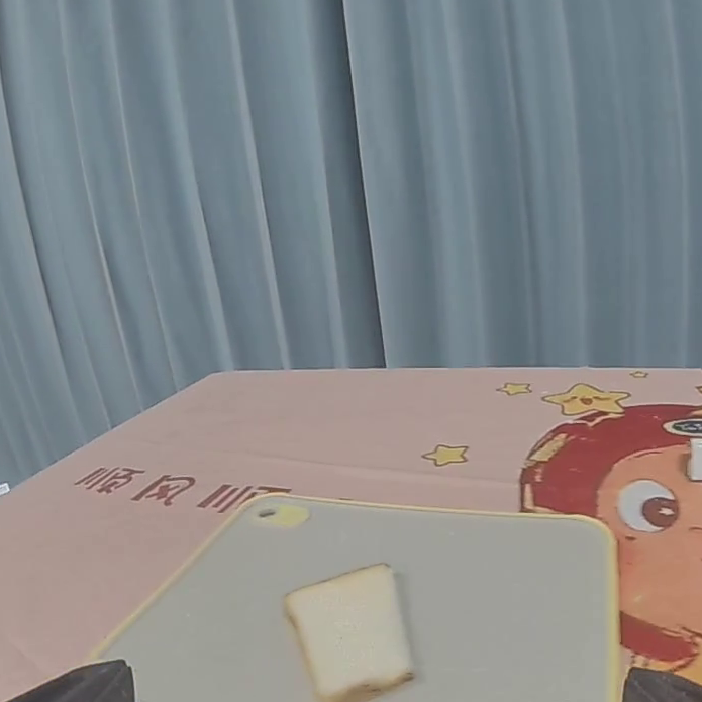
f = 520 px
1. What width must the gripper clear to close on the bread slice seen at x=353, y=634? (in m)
0.051 metres
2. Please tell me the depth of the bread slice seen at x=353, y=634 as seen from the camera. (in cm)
24.2 centimetres
